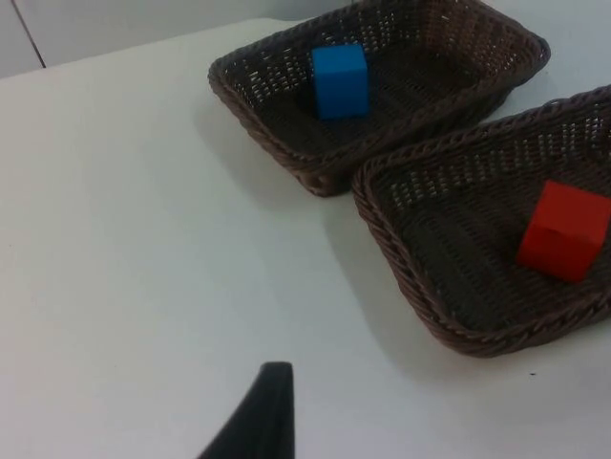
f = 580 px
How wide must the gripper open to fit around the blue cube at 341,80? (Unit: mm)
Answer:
I'd say 51 millimeters.
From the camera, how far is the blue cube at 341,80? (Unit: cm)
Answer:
Depth: 54.8 centimeters.
